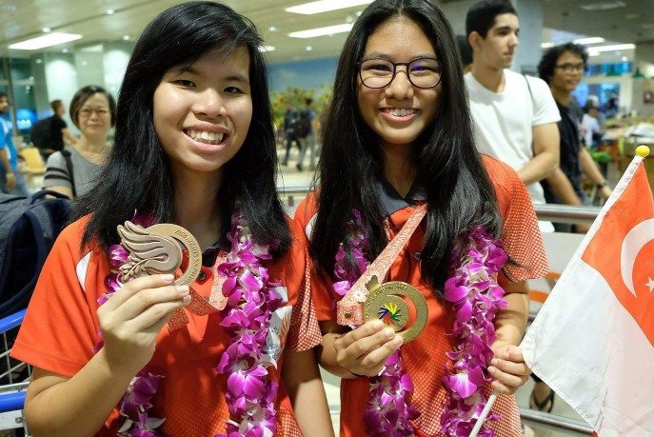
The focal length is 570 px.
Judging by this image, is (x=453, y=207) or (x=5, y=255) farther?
(x=5, y=255)

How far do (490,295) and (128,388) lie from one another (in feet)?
2.79

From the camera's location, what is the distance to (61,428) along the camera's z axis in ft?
3.48

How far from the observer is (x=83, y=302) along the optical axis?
112 centimetres

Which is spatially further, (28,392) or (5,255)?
(5,255)

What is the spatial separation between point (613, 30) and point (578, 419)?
10.6 meters

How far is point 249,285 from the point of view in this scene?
3.99ft

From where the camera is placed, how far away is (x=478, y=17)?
3027 millimetres

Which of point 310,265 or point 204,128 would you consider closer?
point 204,128

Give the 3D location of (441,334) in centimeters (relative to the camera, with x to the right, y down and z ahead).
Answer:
(28, 29, 141)

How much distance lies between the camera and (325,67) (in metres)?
20.0

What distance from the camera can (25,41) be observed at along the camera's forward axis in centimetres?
1400

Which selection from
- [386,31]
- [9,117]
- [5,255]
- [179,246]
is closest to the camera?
[179,246]

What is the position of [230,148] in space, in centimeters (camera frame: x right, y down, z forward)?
(-20, -15, 120)

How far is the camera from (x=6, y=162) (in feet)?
23.5

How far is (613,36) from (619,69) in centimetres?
596

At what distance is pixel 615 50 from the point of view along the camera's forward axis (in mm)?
14536

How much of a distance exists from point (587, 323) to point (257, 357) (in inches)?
29.2

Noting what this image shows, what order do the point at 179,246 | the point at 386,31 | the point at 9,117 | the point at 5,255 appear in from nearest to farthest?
the point at 179,246 < the point at 386,31 < the point at 5,255 < the point at 9,117

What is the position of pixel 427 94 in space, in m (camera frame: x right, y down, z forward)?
(0.24, -0.30, 1.38)

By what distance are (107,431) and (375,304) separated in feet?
2.09

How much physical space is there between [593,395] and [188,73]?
44.6 inches

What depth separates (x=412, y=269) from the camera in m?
1.41
